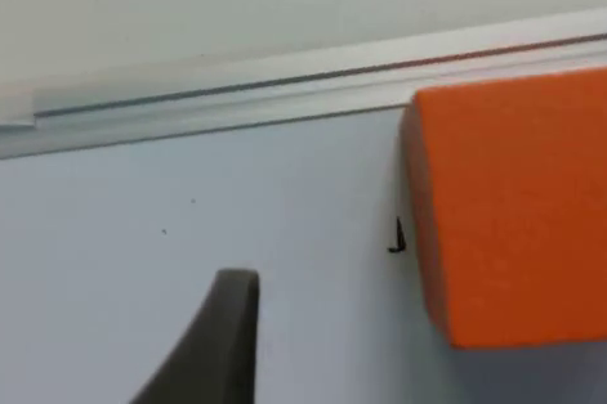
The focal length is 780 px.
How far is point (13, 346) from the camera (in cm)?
20.3
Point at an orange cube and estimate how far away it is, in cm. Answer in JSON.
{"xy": [556, 206], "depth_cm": 14.5}
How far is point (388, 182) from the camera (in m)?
0.199
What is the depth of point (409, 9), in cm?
20.6
